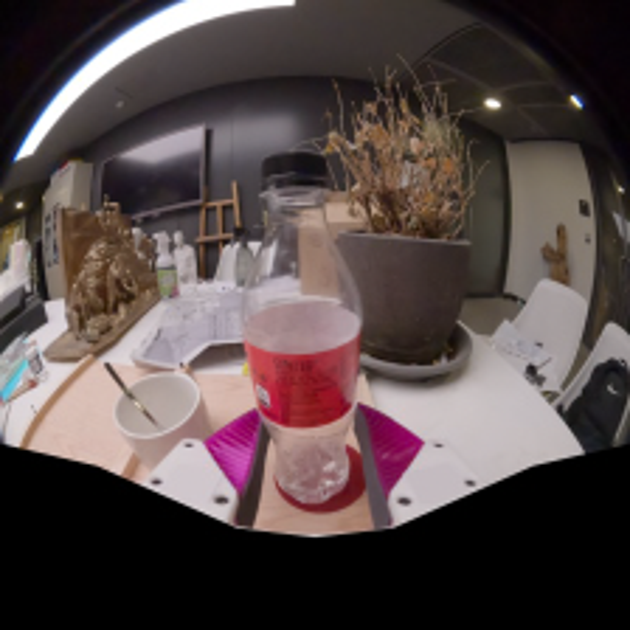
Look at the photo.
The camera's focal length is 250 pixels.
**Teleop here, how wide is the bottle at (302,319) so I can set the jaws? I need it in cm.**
Around 4.9cm, I'd say.

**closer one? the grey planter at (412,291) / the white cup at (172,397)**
It's the white cup.

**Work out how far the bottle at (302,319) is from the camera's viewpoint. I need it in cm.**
About 9.3cm from the camera.

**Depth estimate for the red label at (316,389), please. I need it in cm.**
About 10.2cm.

